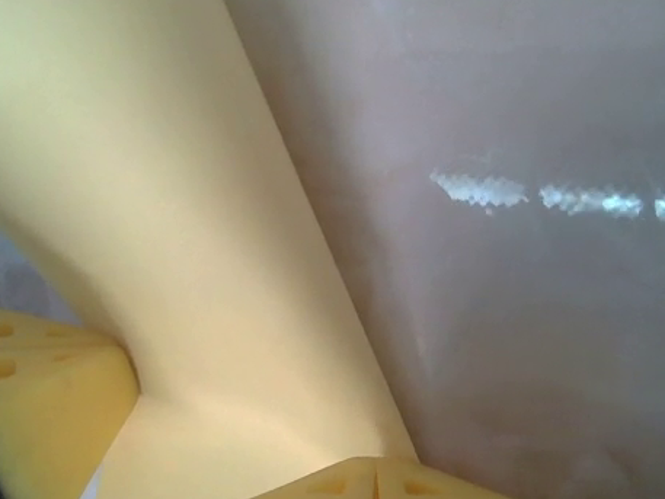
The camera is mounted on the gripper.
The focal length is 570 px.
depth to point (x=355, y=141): 3.5 inches
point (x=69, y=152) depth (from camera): 4.7 inches
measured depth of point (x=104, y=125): 4.4 inches
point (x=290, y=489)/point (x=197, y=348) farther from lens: Point (x=197, y=348)
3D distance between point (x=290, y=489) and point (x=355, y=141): 2.1 inches
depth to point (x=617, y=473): 2.8 inches
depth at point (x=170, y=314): 4.7 inches
